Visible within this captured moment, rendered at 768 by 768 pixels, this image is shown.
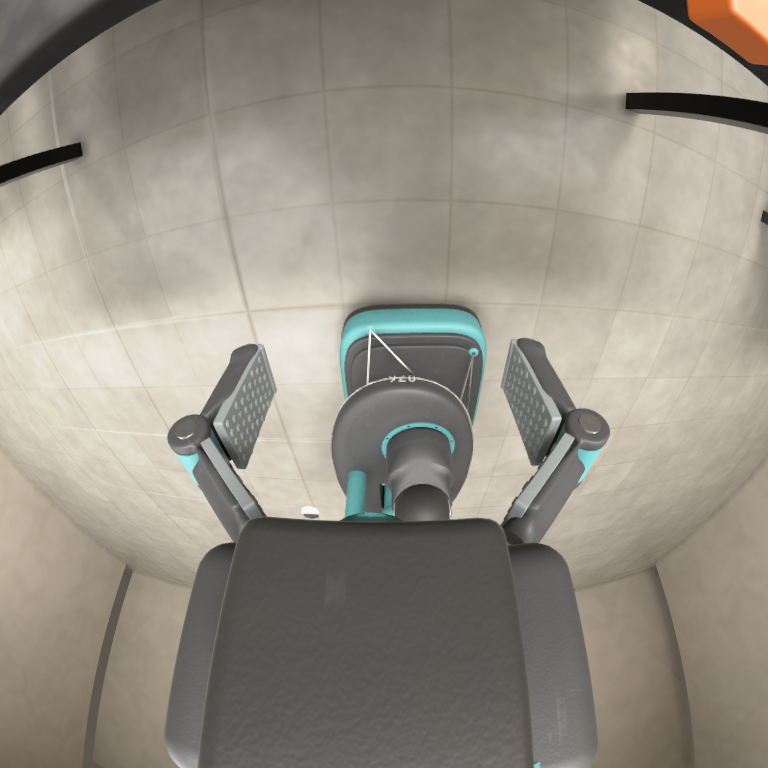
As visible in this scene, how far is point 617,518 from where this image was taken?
1.99 meters

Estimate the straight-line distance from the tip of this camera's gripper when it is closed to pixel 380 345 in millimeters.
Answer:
736

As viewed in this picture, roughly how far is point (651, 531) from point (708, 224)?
2.85m

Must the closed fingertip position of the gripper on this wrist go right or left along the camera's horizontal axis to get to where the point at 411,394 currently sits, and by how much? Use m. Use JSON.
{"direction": "right", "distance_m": 0.056}

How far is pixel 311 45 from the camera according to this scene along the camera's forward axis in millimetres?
506

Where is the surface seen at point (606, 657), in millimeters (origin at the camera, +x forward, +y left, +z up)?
(2554, -2674, -3287)

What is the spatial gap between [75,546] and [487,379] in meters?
4.64

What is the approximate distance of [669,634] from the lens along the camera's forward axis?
8.171 ft

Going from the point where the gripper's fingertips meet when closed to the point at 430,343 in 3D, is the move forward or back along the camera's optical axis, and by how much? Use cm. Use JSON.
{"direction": "forward", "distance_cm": 73.2}

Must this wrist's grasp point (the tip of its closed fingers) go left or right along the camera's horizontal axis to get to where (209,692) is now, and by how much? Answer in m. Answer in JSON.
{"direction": "left", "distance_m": 0.018}

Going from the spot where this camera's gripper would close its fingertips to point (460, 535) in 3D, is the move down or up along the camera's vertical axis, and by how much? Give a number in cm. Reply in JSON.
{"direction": "down", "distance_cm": 2.5}

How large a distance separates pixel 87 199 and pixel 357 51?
0.92 metres

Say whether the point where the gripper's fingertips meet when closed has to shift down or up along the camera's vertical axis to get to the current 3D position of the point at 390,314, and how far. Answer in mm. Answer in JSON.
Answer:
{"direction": "up", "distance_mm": 177}

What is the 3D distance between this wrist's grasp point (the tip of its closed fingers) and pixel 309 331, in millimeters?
944

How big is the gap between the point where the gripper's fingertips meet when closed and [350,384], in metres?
0.83

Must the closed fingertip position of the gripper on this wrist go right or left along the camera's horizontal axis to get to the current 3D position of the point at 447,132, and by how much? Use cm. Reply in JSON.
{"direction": "right", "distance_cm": 15.1}

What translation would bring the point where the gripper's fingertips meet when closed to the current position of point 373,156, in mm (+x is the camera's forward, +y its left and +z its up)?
(568, 27, 543)

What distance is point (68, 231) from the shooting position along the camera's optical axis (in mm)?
743

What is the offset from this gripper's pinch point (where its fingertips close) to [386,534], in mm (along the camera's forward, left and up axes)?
(-102, 1, -24)

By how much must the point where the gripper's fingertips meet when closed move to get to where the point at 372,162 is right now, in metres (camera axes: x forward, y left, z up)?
(0.578, 0.029, 0.531)
